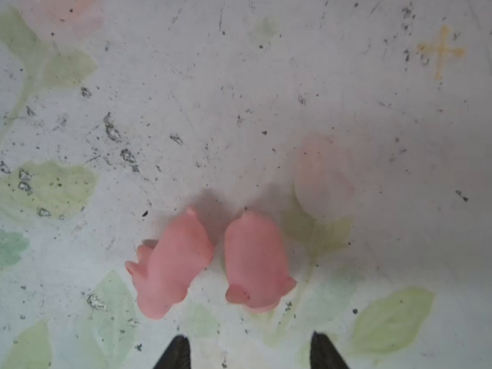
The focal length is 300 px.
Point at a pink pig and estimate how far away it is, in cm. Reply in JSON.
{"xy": [168, 265], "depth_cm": 13.1}
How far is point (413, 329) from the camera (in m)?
0.17
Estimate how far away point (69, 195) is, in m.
0.16
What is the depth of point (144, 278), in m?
0.13
